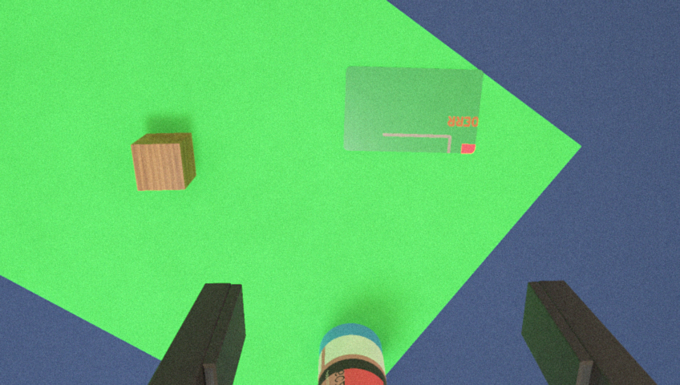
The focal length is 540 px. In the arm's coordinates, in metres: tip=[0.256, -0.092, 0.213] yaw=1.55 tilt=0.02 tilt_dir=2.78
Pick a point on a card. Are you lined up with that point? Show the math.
Card: pixel (411, 109)
Spot straight below the gripper: (351, 112)
Gap right in the image ≈ 0.038 m
Gap up in the image ≈ 0.001 m
Image right, in the arm's axes = (cos(yaw), sin(yaw)) = (cos(1.55), sin(1.55)) = (0.021, 1.000)
Image up, in the arm's axes = (-sin(yaw), cos(yaw)) = (-1.000, 0.021)
Move = gap right × image right + gap up × image up = 0.038 × (0.021, 1.000) + 0.001 × (-1.000, 0.021) = (0.000, 0.038) m
Goal = tip + move = (0.256, -0.092) + (0.000, 0.038) = (0.256, -0.054) m
Length of the move = √(0.000² + 0.038²) = 0.038 m
Lined up (within 0.02 m)? 0.038 ≥ 0.02, so no
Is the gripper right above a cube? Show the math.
Cube: pixel (163, 161)
Spot straight below the gripper: (351, 112)
Gap right in the image ≈ -0.114 m
Gap up in the image ≈ -0.024 m
Image right, in the arm's axes = (cos(yaw), sin(yaw)) = (cos(1.55), sin(1.55)) = (0.021, 1.000)
Image up, in the arm's axes = (-sin(yaw), cos(yaw)) = (-1.000, 0.021)
Move = gap right × image right + gap up × image up = -0.114 × (0.021, 1.000) + (-0.024) × (-1.000, 0.021) = (0.022, -0.115) m
Goal = tip + move = (0.256, -0.092) + (0.022, -0.115) = (0.278, -0.207) m
Length of the move = √(0.022² + (-0.115)²) = 0.117 m
Lined up (within 0.02 m)? 0.117 ≥ 0.02, so no
